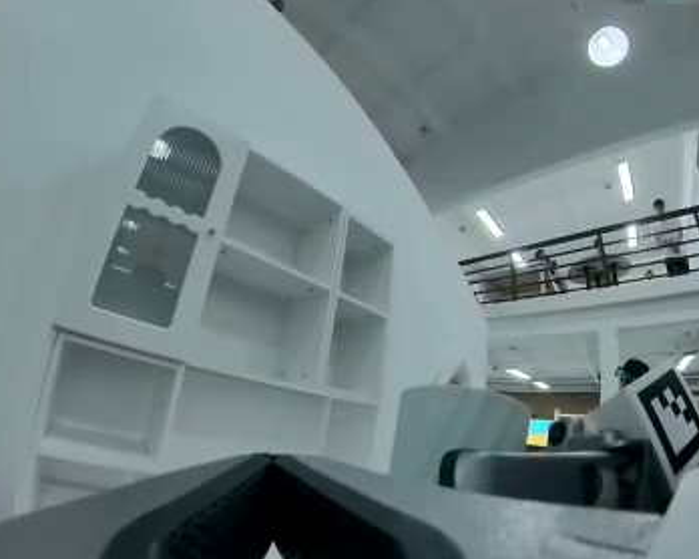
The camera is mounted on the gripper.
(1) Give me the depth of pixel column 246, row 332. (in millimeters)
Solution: Its depth is about 943 mm.
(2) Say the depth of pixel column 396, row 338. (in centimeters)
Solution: That's 153.6 cm.
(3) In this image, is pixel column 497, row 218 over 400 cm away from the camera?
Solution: yes
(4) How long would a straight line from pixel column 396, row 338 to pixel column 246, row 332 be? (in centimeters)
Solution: roughly 83.5 cm
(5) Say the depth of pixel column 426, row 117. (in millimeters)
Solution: Around 4937 mm.
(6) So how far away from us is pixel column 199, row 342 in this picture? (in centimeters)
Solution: Pixel column 199, row 342 sits about 82.4 cm away.
